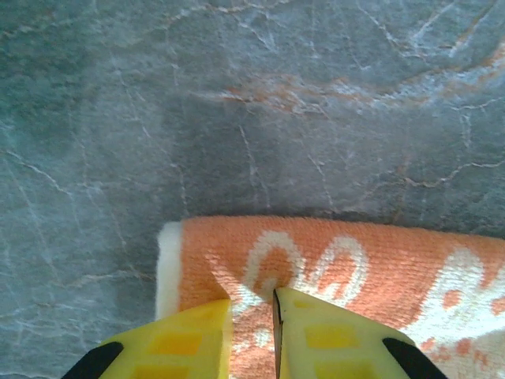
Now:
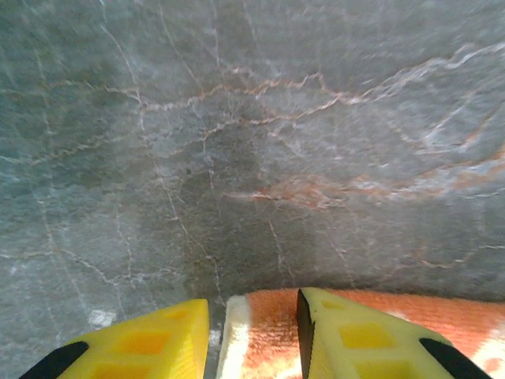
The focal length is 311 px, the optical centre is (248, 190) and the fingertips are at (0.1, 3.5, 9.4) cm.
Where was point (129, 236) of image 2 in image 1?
[84, 138]
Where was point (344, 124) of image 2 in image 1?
[323, 17]
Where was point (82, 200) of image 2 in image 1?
[27, 94]
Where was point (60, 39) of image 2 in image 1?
out of view
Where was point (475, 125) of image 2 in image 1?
[465, 26]
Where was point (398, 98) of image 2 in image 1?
out of view
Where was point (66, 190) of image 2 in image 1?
[8, 81]
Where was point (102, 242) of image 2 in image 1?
[53, 144]
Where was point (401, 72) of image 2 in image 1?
out of view
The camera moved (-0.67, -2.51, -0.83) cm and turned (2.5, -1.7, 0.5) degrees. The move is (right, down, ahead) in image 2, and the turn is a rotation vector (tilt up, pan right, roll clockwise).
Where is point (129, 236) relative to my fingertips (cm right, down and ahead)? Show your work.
Same point in image 1: (84, 138)
Lens distortion: small
Corrected for the turn = (84, 138) rotated by (-2.5, 1.7, -0.5) degrees = (96, 154)
Shift in y = 154 − 236 = -82 px
Pixels from centre = 154 − 190 = -36 px
Depth = (focal length × move down − pixels from centre × move ahead) / shift = (311 × (-2.51) − (-36) × (-0.83)) / (-82) = (-780.61 − 29.88) / (-82) = -810.49 / (-82) = 9.9 cm
Right of the camera = (x − centre x) × depth / focal length = (129 − 248) × 9.9 / 311 = -3.8 cm
Down from the camera = (y − centre y) × depth / focal length = (236 − 190) × 9.9 / 311 = 1.5 cm
From the fingertips = (right, down, depth) − fingertips = (-3.8, 1.5, 9.9) − (0.1, 3.5, 9.4) = (-3.9, -2.0, 0.5) cm
If I closed now, would that point be between the fingertips? maybe
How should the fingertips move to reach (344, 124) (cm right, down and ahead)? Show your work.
Same point in image 1: (323, 17)
Lens distortion: small
Corrected for the turn = (323, 17) rotated by (-2.5, 1.7, -0.5) degrees = (330, 32)
Shift in y = 32 − 124 = -92 px
Pixels from centre = 32 − 190 = -158 px
Depth = (focal length × move down − pixels from centre × move ahead) / shift = (311 × (-2.51) − (-158) × (-0.83)) / (-92) = (-780.61 − 131.14) / (-92) = -911.75 / (-92) = 9.9 cm
Right of the camera = (x − centre x) × depth / focal length = (344 − 248) × 9.9 / 311 = 3.1 cm
Down from the camera = (y − centre y) × depth / focal length = (124 − 190) × 9.9 / 311 = -2.1 cm
From the fingertips = (right, down, depth) − fingertips = (3.1, -2.1, 9.9) − (0.1, 3.5, 9.4) = (3.0, -5.6, 0.5) cm
If I closed now, would that point be between the fingertips? no
